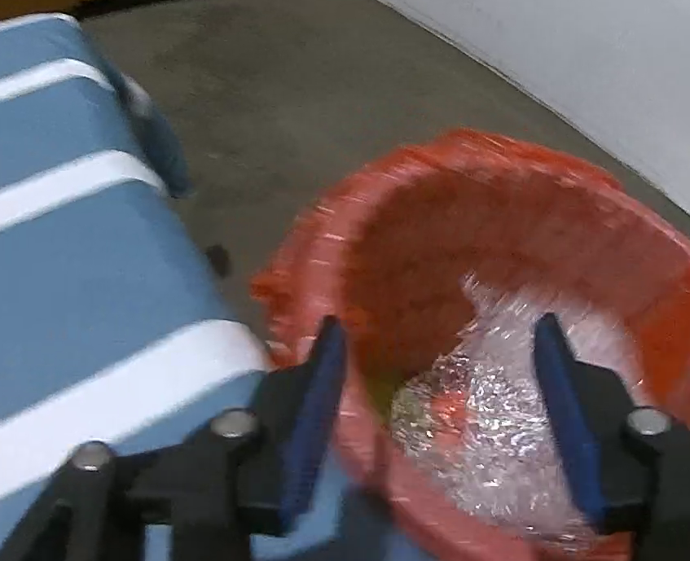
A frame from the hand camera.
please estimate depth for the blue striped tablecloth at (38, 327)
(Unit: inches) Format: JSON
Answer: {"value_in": 7.2}
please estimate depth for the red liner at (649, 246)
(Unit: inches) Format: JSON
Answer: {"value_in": 11.9}
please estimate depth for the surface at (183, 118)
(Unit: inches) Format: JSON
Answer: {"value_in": 43.5}
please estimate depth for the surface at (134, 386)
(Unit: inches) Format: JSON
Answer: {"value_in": 7.0}
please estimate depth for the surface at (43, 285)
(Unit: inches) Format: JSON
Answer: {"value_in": 7.7}
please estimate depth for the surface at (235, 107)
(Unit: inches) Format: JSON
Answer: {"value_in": 45.6}
